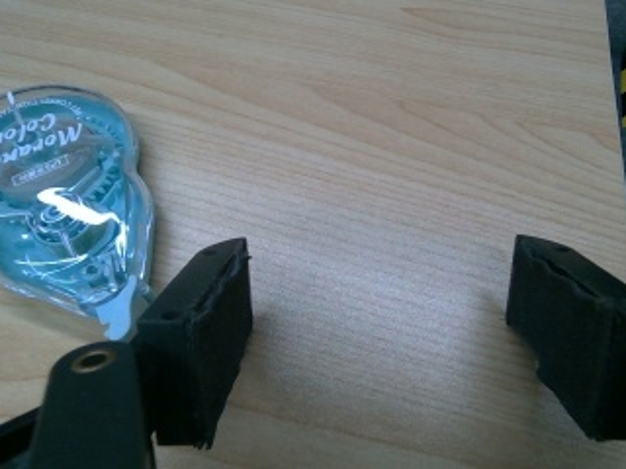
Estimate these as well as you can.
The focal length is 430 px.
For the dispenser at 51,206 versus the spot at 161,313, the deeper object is the dispenser at 51,206.
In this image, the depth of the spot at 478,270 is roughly 11.3cm.
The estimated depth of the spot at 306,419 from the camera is 9.8cm.
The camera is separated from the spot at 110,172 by 12.5cm.
